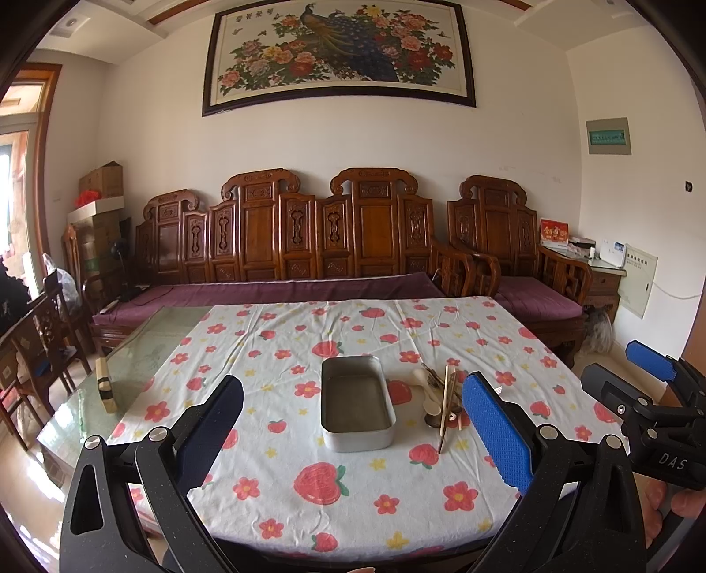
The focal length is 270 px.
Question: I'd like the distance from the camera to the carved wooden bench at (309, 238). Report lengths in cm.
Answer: About 155 cm

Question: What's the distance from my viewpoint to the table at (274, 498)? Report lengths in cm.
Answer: About 31 cm

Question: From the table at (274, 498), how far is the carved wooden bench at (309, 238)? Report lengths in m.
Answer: About 1.41 m

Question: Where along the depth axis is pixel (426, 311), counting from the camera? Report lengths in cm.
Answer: About 89 cm

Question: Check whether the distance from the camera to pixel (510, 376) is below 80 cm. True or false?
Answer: True

